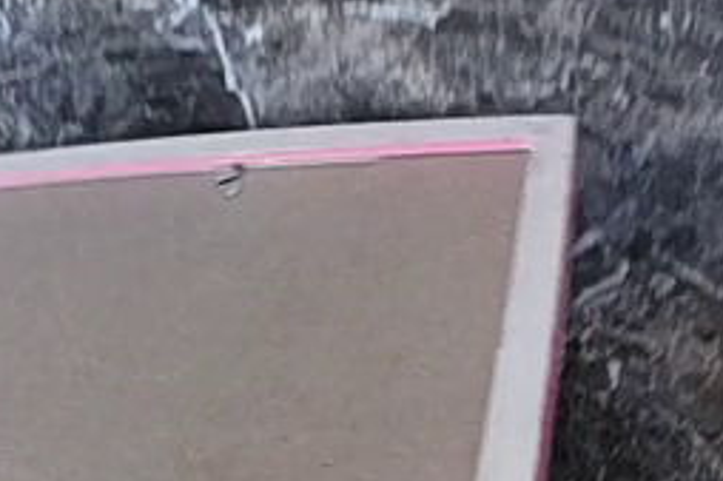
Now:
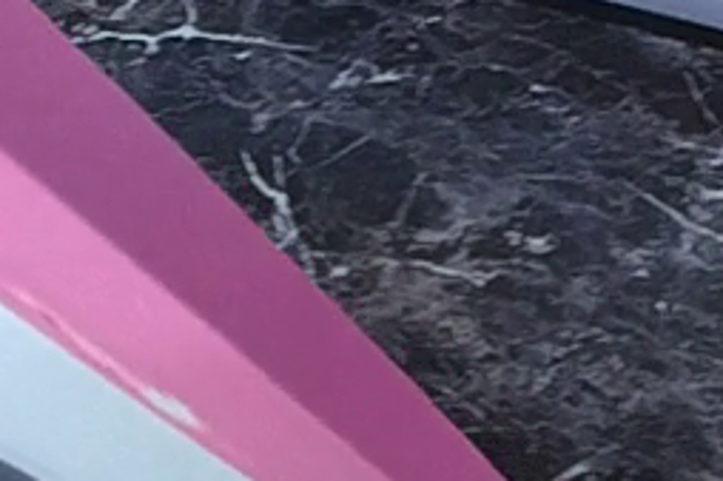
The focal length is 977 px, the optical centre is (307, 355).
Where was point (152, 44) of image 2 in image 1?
out of view
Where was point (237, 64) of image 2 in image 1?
out of view
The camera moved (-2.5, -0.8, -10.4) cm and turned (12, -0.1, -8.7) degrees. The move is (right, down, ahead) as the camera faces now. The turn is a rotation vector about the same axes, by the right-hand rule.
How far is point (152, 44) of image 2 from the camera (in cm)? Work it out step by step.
Same point in image 1: out of view, so can't triangulate
Estimated depth ≈ 66.4 cm
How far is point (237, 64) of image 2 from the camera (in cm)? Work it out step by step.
Same point in image 1: out of view, so can't triangulate
Estimated depth ≈ 63.0 cm
